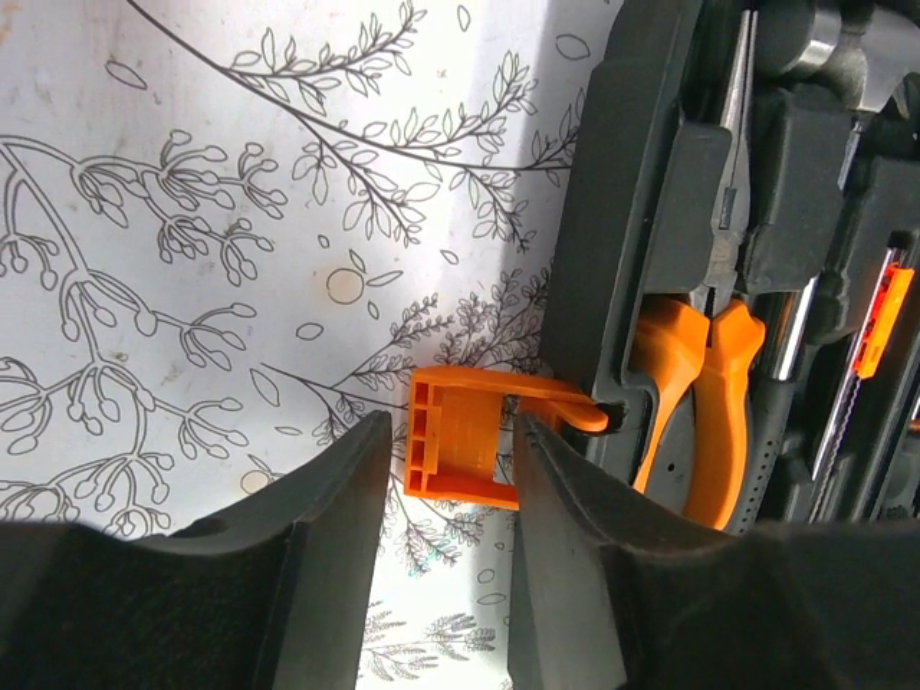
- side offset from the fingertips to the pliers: Right: 6.5cm.
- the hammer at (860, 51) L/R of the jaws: Right.
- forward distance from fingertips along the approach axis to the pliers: 1.5cm.
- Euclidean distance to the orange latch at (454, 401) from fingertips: 0.6cm.
